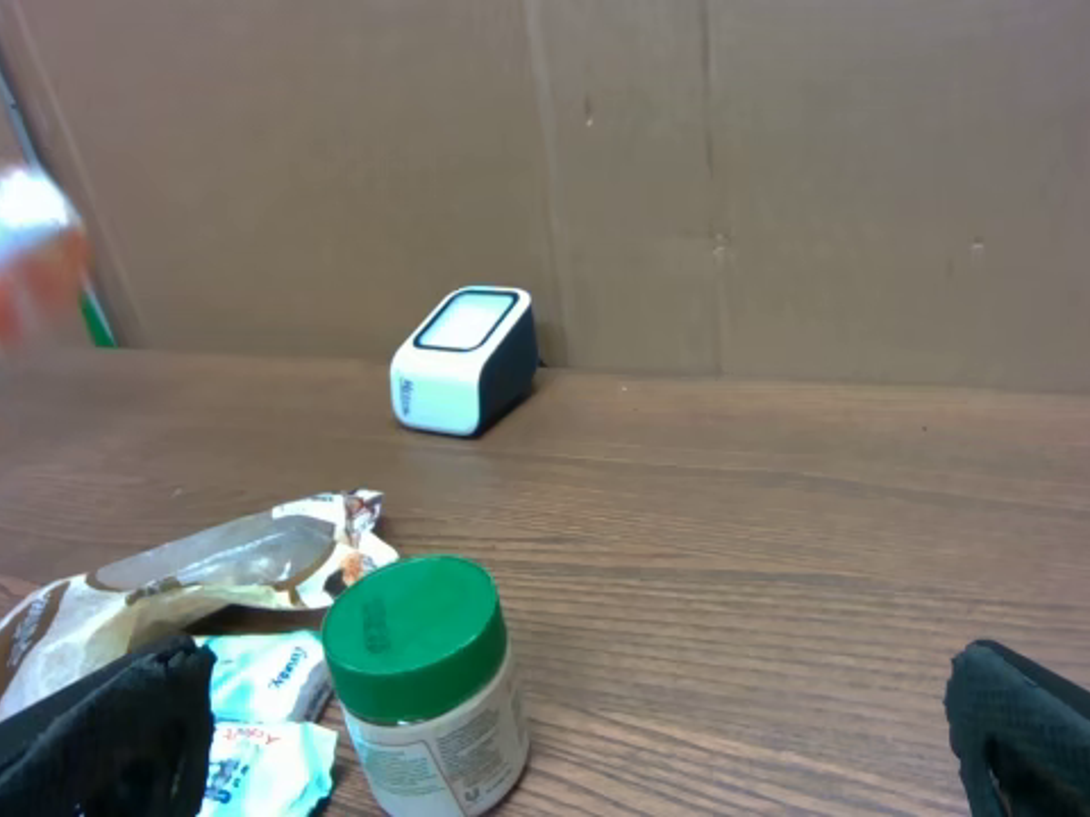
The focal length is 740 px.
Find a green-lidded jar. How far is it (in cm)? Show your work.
Position in the image: (414, 632)
Opposite edges: (346, 710), (512, 669)
Size in the image = sqrt((512 - 346)^2 + (710 - 669)^2) = 171 px
Real size ≈ 6.0 cm
Distance from the camera = focal length * real size / size in the image = 740 * 6.0 / 171 = 26.0 cm
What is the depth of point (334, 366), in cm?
78.6
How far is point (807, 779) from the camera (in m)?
0.286
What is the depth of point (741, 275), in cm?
60.9
